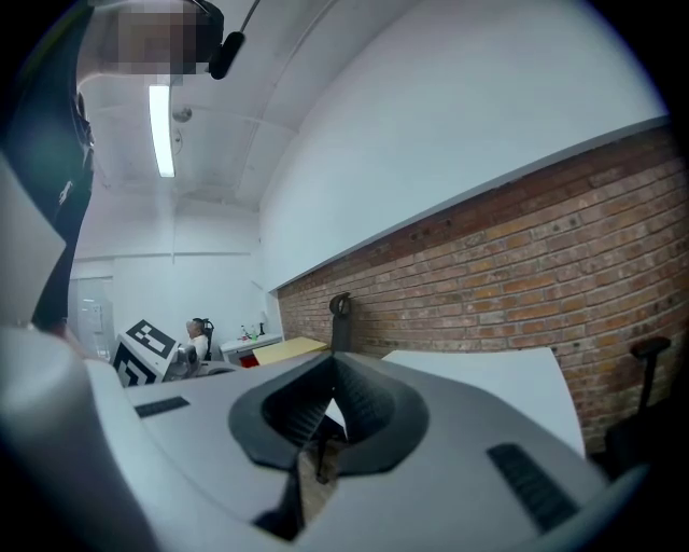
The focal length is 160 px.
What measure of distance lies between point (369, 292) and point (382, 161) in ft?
2.546

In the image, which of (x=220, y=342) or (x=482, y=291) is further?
(x=220, y=342)

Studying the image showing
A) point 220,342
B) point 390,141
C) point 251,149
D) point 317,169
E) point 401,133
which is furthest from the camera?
point 220,342

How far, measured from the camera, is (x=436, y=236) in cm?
71.5

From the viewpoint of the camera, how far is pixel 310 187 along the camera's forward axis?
1.274 m

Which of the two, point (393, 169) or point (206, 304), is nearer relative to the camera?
point (393, 169)

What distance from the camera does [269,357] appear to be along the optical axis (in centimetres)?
116.7

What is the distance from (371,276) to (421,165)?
67.2 cm

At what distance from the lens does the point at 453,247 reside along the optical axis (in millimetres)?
658

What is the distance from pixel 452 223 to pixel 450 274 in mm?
235

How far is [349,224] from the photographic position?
0.963 metres

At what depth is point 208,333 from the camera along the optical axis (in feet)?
4.549

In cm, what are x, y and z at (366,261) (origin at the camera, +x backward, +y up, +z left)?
(-105.3, 8.2, -15.0)

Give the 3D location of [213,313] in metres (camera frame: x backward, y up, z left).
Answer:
(-1.750, -0.506, 1.678)

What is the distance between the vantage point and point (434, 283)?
73.5 cm

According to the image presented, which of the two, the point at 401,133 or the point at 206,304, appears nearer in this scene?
the point at 401,133

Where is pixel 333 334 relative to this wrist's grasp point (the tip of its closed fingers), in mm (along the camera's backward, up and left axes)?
(-1057, -397, 70)

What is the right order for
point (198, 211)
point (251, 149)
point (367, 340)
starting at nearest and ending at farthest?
point (367, 340) < point (251, 149) < point (198, 211)

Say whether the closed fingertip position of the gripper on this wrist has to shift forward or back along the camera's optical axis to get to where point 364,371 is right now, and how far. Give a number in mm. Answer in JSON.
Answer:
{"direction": "back", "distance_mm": 25}

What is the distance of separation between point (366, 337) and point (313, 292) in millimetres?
700

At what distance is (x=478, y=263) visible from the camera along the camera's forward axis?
579mm

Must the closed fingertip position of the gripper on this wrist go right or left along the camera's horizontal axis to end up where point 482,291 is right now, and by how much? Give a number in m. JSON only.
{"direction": "right", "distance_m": 0.598}

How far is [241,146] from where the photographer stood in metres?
1.535

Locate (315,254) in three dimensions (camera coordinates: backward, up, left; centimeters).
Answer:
(-125.0, 14.8, 21.5)

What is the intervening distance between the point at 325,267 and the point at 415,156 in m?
1.028

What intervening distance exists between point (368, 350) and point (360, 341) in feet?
0.310

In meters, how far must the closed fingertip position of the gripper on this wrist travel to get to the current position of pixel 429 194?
0.727
